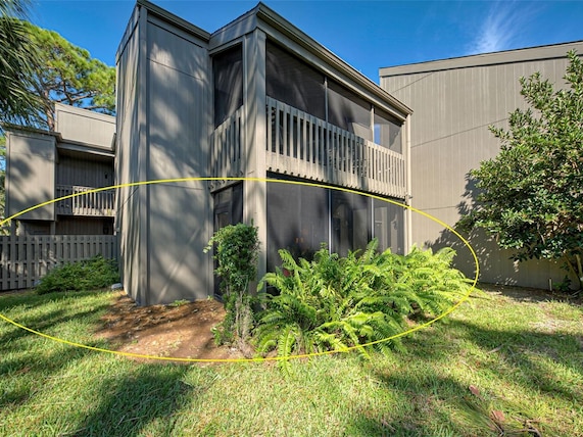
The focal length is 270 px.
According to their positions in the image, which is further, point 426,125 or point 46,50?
point 46,50

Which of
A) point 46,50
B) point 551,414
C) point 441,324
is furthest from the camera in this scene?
point 46,50

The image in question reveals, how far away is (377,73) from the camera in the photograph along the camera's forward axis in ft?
27.8

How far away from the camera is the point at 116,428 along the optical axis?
1.80m

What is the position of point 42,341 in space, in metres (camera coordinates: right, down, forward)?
(-2.95, 1.45, 3.15)

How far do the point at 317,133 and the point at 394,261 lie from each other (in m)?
2.72

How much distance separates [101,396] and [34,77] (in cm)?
524

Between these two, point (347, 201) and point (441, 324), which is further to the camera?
point (347, 201)

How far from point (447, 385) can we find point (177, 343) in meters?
2.91

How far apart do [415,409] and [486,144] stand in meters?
6.91

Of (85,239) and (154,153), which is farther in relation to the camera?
(85,239)

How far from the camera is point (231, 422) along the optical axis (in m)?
1.87

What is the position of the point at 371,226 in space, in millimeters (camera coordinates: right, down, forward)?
(1829, 172, 6069)

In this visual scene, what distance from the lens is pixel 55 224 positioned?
10416 mm

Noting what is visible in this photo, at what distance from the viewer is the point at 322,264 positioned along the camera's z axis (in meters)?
3.66

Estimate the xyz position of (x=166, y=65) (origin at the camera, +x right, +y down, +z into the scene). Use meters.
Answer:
(-2.31, -2.84, 4.93)

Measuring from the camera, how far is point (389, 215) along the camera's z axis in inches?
264

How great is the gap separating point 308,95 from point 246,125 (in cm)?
179

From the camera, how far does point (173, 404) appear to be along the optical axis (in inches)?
80.3

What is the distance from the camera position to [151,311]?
4406 millimetres

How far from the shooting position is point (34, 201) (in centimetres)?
881

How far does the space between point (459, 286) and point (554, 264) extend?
126 inches

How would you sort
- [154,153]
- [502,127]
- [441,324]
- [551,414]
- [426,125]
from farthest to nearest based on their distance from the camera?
1. [426,125]
2. [502,127]
3. [154,153]
4. [441,324]
5. [551,414]
